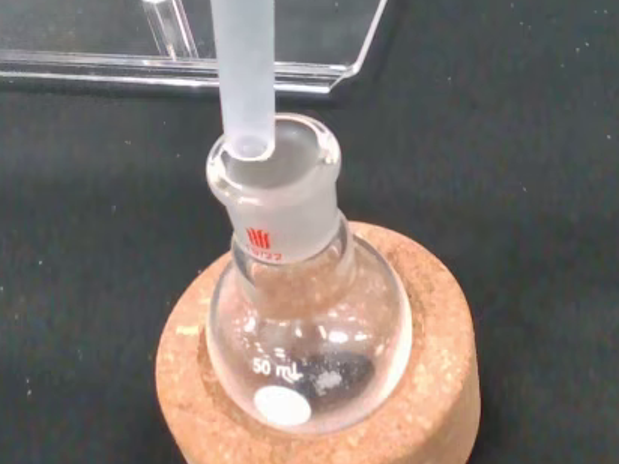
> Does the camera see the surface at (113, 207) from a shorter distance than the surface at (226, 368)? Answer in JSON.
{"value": false}
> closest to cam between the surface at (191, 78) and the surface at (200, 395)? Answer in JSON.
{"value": "surface at (200, 395)"}
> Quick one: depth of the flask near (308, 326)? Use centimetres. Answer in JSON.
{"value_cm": 19.9}
